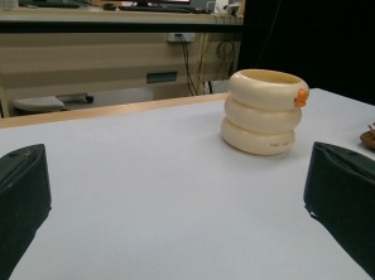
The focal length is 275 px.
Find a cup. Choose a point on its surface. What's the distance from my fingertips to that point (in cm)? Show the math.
Where the fingertips would meet: pixel (171, 155), depth ≈ 11.4 cm
Cup: pixel (262, 111), depth ≈ 34.4 cm
Forward = object depth - fingertip depth = 34.4 - 11.4 = 23.0 cm
Right of the fingertips ≈ 13.5 cm
Down from the fingertips ≈ -4.0 cm
Straight-line distance = √(forward² + right² + down²) = √(23.0² + 13.5² + (-4.0)²) = 27.0 cm
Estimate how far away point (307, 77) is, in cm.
151.2
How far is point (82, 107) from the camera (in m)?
2.078
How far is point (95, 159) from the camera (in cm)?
34.6
